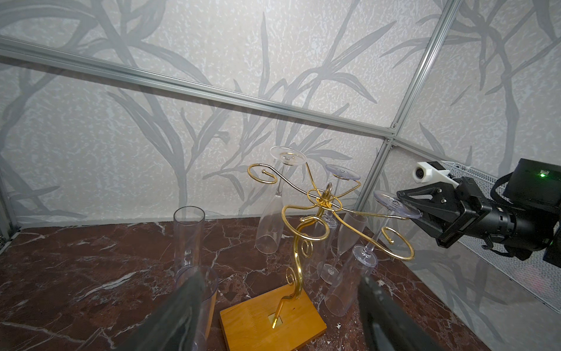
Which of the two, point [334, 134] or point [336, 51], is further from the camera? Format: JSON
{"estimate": "point [334, 134]"}

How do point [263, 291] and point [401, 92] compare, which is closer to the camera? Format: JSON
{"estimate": "point [263, 291]"}

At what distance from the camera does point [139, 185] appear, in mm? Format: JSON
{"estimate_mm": 584}

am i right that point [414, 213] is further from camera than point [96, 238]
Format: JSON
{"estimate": false}

